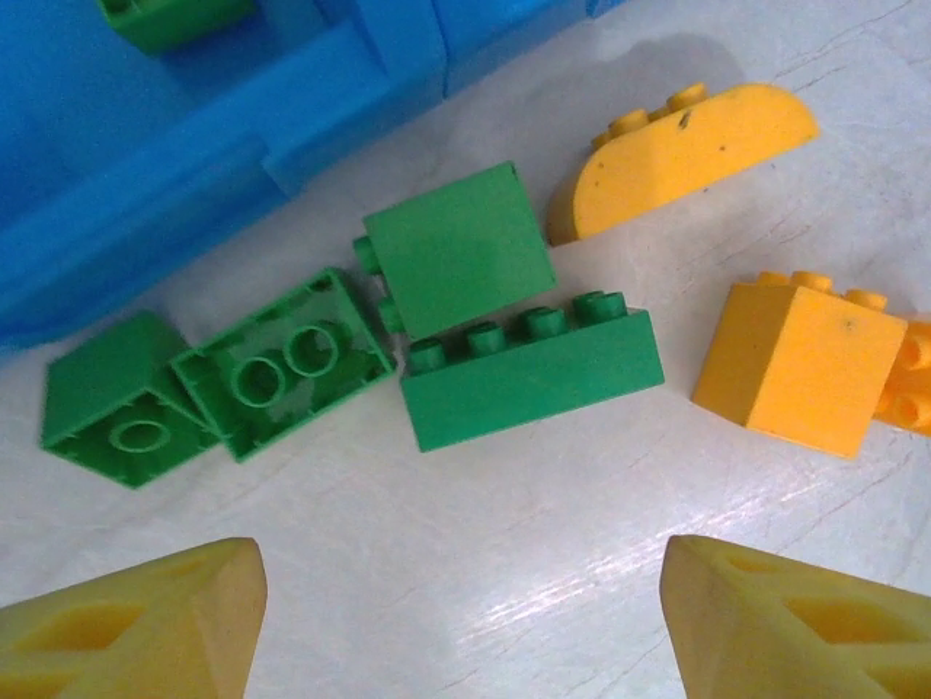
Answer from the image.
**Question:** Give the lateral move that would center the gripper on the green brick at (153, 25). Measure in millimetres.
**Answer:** 75 millimetres to the left, roughly.

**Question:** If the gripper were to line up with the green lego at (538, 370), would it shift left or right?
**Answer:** From what I can see, right.

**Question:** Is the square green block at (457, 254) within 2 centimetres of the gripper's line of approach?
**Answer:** no

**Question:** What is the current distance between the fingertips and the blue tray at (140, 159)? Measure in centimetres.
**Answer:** 9.5 centimetres, roughly.

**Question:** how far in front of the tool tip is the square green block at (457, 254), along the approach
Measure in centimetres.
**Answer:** Roughly 6.4 centimetres ahead of the tips.

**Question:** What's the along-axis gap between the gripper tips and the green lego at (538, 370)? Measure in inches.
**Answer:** Approx. 2.2 inches.

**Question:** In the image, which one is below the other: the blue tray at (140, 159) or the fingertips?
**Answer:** In the image, the fingertips are below the blue tray at (140, 159).

